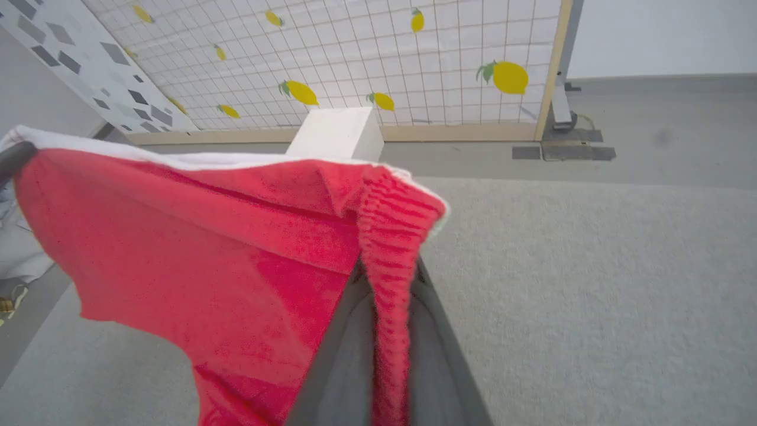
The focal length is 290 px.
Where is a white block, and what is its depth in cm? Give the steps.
Pixel: (340, 132)
Edge pixels: (299, 130), (381, 134)
Span in the image = √((381 − 299)² + (134 − 130)²) = 82 px
Physical span ≈ 23.2 cm
Depth = focal length × physical span / span in the image = 290 × 23.2 / 82 = 82.0 cm
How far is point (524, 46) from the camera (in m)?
0.554
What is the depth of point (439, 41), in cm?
59.4
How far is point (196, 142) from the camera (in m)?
1.151
